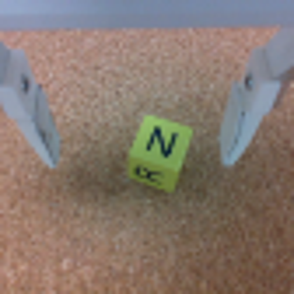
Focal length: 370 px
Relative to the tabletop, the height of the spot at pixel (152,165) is 2.9 cm.
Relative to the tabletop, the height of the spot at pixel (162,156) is 3.4 cm.
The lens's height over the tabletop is 24.4 cm.
